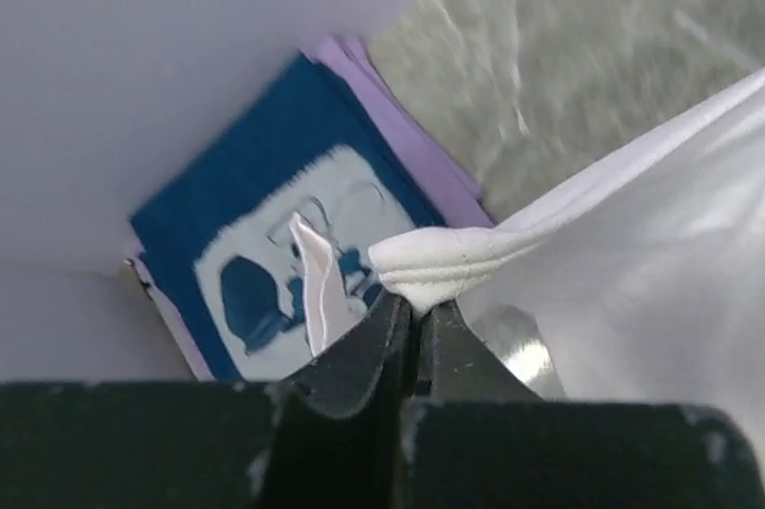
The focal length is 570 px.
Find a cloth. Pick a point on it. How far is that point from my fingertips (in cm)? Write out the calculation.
Where the fingertips would meet: pixel (424, 289), depth ≈ 14.9 cm
Cloth: pixel (307, 153), depth ≈ 44.6 cm
Ahead = object depth - fingertip depth = 44.6 - 14.9 = 29.7 cm
Right of the fingertips ≈ -10.5 cm
Down from the fingertips ≈ -7.2 cm
Total distance = sqrt(ahead^2 + right^2 + down^2) = sqrt(29.7^2 + (-10.5)^2 + (-7.2)^2) = 32.3 cm
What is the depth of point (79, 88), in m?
0.37
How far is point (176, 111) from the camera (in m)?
0.43
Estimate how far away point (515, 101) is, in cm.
44.3
